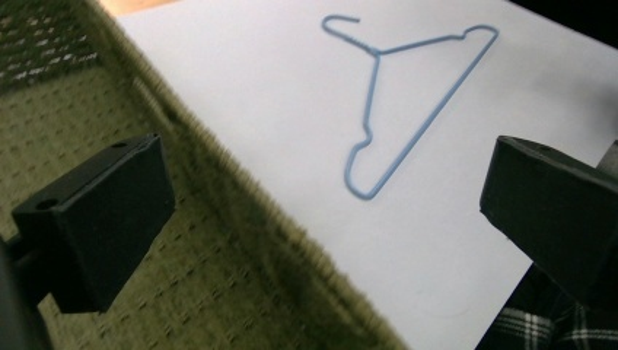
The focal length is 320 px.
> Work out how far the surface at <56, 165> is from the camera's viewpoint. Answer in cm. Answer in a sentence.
The surface at <56, 165> has a depth from the camera of 25 cm.
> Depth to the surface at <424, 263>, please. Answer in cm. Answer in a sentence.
The z-distance from the camera to the surface at <424, 263> is 24 cm.
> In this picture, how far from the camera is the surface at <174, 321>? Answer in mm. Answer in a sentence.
The camera is separated from the surface at <174, 321> by 195 mm.
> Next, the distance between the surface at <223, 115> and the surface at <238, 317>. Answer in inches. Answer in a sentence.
The segment joining the surface at <223, 115> and the surface at <238, 317> has a length of 7 in.
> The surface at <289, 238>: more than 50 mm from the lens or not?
yes
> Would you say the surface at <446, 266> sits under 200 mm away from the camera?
no
